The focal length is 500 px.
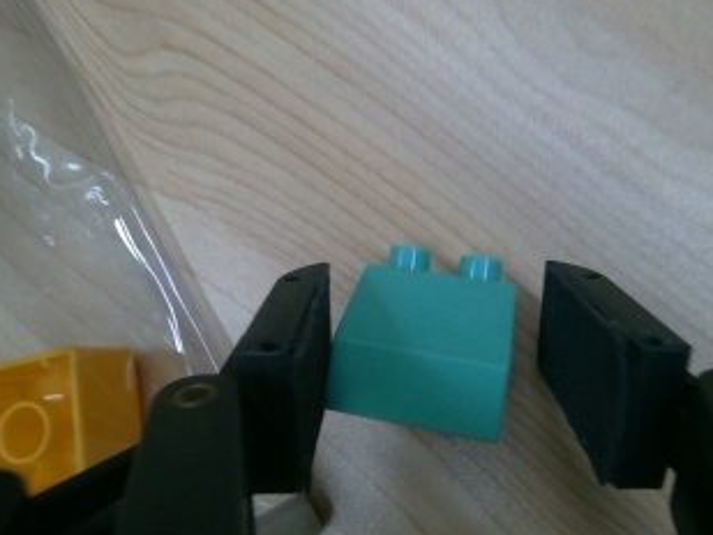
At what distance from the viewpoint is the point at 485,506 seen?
111mm

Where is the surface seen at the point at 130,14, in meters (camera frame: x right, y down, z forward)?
(-0.066, -0.074, 0.150)

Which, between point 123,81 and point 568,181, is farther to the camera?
point 123,81

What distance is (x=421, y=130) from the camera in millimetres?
125

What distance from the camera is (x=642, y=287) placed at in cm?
10.8

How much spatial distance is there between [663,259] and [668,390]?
5.4cm

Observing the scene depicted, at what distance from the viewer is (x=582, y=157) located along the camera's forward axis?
0.114 m

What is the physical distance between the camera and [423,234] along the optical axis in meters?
0.122

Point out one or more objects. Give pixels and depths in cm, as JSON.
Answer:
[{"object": "yellow brick", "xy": [44, 413], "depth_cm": 11.3}, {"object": "teal two-stud brick", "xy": [421, 358], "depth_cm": 8.6}]

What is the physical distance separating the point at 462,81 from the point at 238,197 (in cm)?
6.5

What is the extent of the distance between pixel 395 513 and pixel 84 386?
0.245 feet

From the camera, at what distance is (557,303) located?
86 millimetres

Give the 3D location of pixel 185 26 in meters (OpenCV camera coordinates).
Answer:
(-0.048, -0.069, 0.145)

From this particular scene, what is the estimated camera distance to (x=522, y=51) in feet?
0.396

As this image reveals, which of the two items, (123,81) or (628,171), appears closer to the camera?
(628,171)

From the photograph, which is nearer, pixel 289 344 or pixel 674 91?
pixel 289 344

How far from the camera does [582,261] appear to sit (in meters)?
0.111
